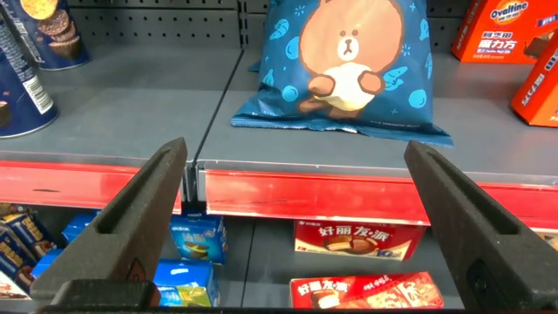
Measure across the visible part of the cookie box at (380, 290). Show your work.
Real size ≈ 24.2 cm
Endpoints: (290, 290), (438, 290)
Size in pixels = 438 - 290 = 148 px
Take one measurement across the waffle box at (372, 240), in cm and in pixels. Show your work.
Real size ≈ 25.6 cm
Endpoints: (294, 236), (418, 243)
Size in pixels = sqrt((418 - 294)^2 + (243 - 236)^2) = 124 px
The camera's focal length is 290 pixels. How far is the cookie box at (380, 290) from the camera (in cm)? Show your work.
Depth = focal length * real size / size in pixels = 290 * 24.2 / 148 = 47.4 cm
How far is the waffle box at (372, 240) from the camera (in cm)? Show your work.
Depth = focal length * real size / size in pixels = 290 * 25.6 / 124 = 59.9 cm
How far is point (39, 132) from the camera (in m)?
0.289
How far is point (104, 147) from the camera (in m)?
0.269
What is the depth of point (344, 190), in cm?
24.2
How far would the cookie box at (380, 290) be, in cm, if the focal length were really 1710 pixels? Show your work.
Depth = focal length * real size / size in pixels = 1710 * 24.2 / 148 = 279.6 cm
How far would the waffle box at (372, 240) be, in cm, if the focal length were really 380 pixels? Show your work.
Depth = focal length * real size / size in pixels = 380 * 25.6 / 124 = 78.5 cm
